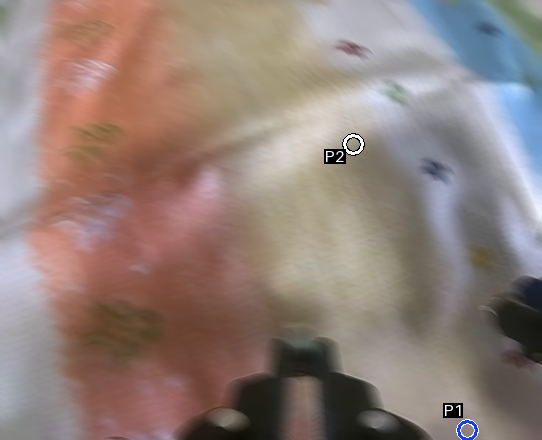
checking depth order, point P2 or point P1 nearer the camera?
Point P1.
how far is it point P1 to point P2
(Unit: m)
0.170 meters.
